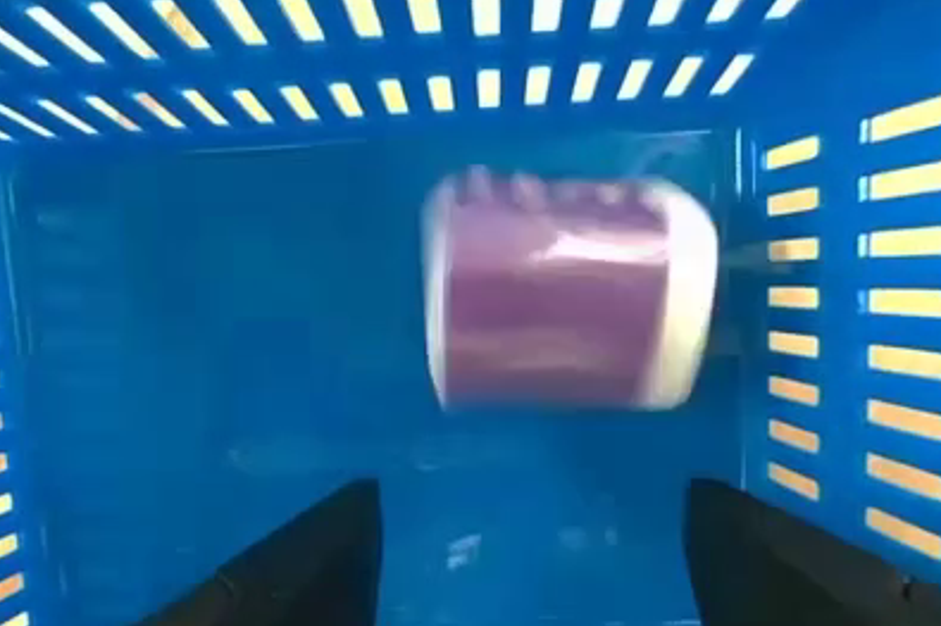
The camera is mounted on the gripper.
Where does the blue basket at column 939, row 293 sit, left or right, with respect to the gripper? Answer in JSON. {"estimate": "right"}
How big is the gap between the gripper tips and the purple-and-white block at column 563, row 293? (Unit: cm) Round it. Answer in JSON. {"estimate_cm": 3}
